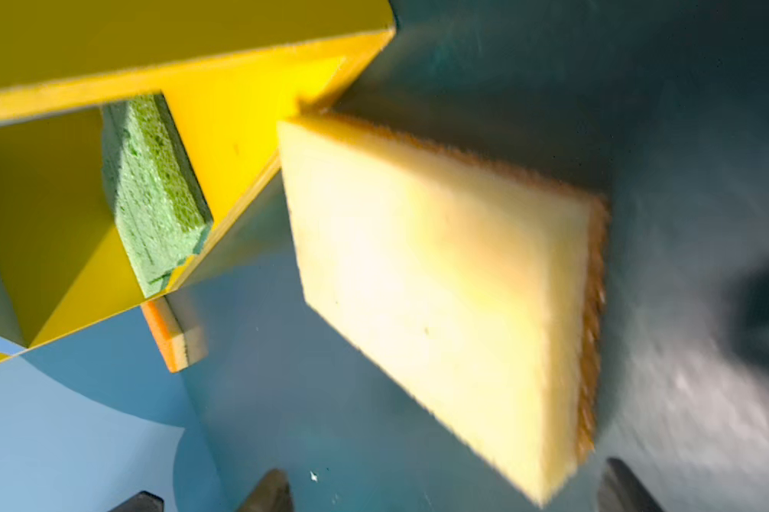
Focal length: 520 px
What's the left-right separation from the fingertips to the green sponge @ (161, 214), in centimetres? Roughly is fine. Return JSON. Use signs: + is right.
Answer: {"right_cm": -17}
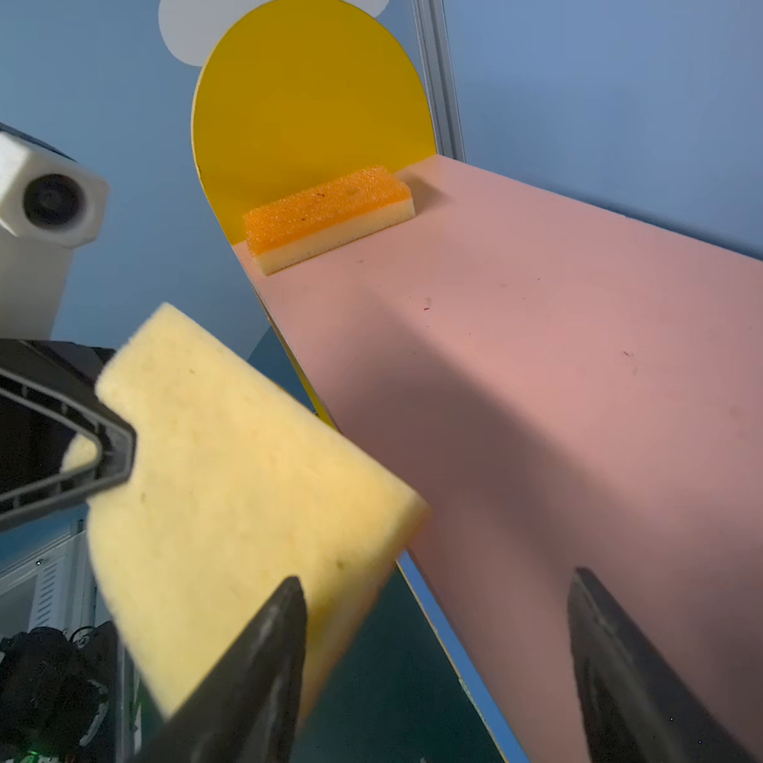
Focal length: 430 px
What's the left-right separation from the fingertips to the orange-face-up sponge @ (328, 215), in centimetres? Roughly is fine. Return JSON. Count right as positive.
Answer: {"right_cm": -6}
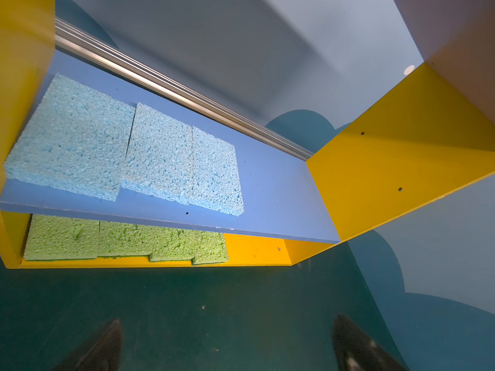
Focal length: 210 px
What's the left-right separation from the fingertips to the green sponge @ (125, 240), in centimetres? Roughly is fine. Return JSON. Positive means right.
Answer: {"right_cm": -14}
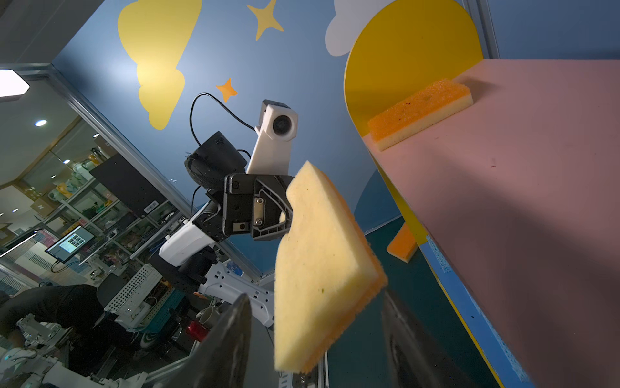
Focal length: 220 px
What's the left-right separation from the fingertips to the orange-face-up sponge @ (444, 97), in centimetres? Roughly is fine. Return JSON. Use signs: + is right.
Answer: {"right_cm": 16}
